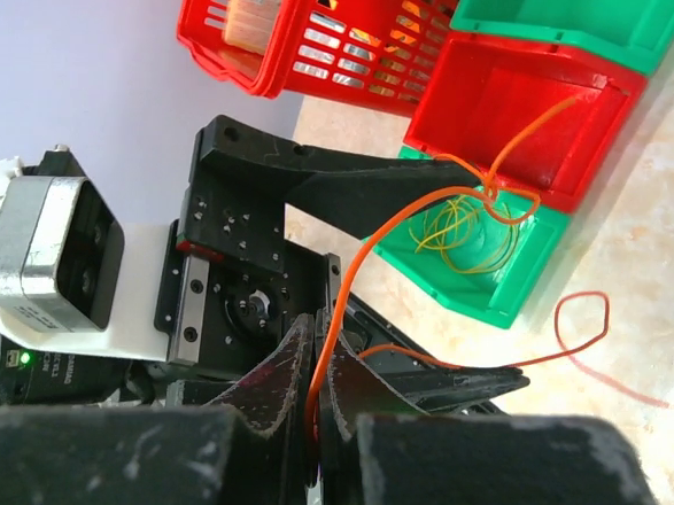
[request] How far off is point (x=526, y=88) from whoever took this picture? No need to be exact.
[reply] 18 in.
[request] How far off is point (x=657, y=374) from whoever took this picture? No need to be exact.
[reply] 14 in.
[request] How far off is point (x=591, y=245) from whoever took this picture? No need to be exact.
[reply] 16 in.
